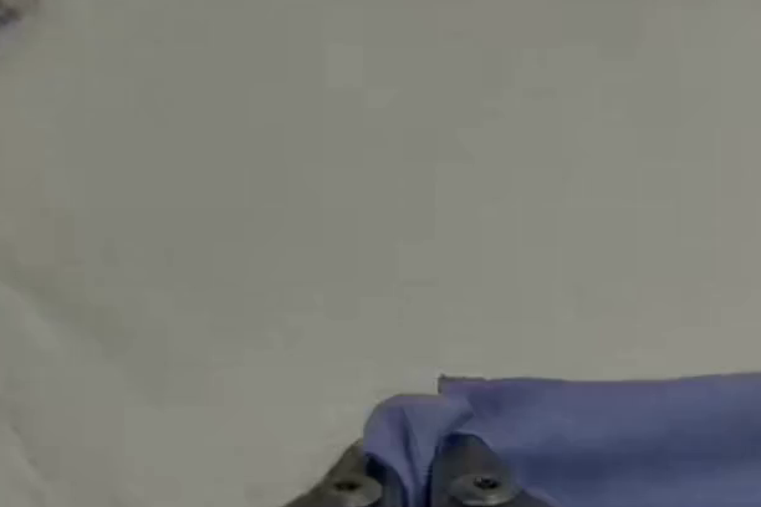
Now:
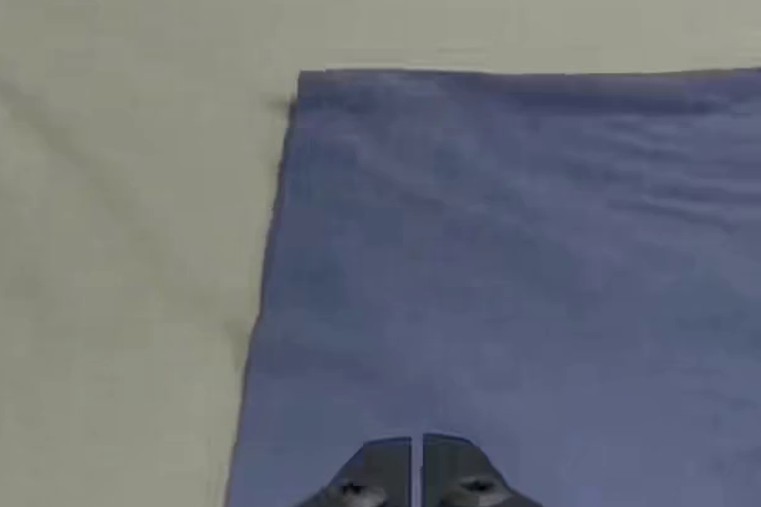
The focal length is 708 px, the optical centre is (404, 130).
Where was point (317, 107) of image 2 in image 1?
out of view
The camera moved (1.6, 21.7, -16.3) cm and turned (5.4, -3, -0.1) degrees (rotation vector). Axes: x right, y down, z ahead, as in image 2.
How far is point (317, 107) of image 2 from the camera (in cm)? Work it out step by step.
In image 1: out of view, so can't triangulate
Depth ≈ 36.7 cm
